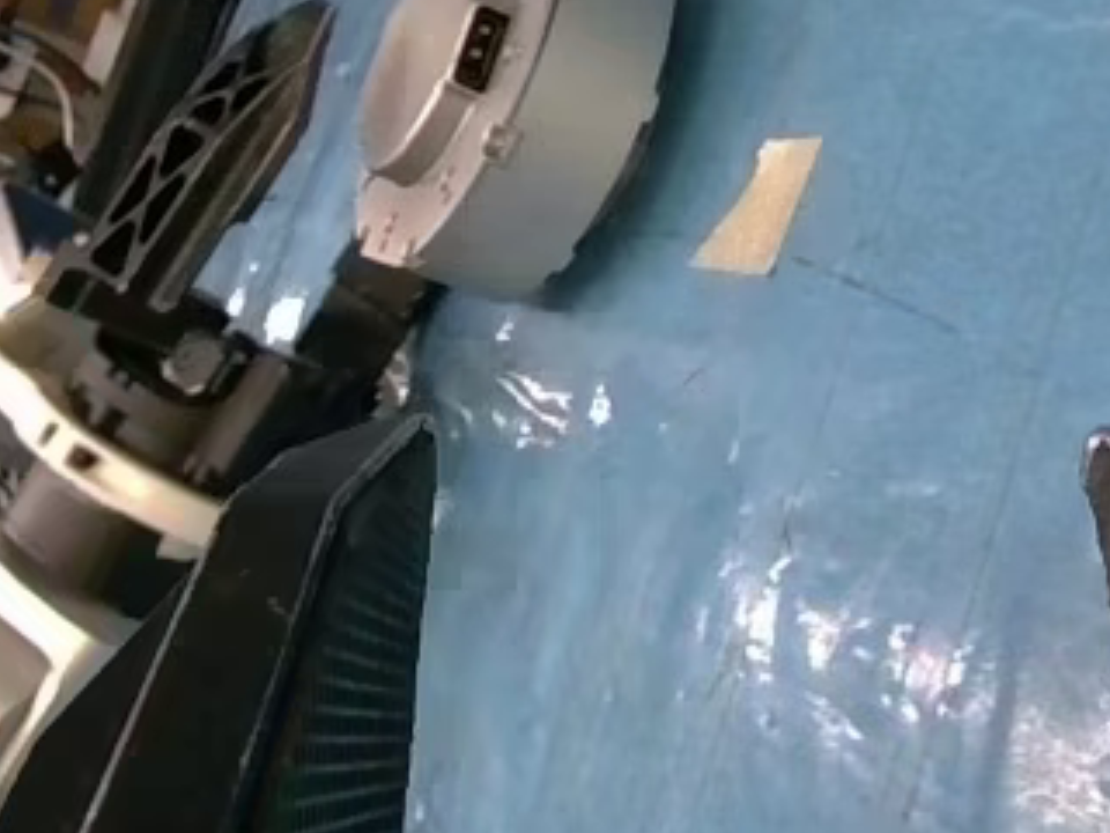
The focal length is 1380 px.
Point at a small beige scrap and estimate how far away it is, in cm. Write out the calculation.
Pixel: (747, 241)
Edges: (730, 271), (795, 141)
Apparent span = sqrt((795 - 730)^2 + (271 - 141)^2) = 145 px
Real span: about 2.3 cm
Distance = focal length * real span / apparent span = 1380 * 2.3 / 145 = 21.9 cm
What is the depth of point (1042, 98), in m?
0.17
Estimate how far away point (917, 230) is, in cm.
18.7
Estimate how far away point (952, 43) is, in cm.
19.3
